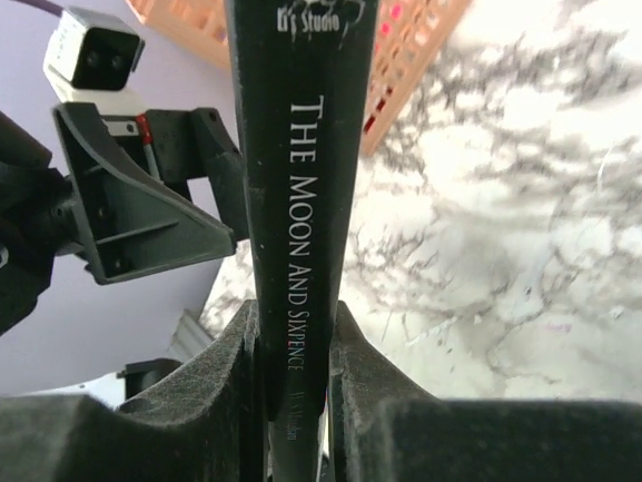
The depth of point (x=467, y=235) is 16.3 inches.
The distance from the camera to point (x=480, y=220) is 16.1 inches.
From the camera's viewpoint, the farther of point (x=75, y=299) and point (x=491, y=134) is point (x=75, y=299).
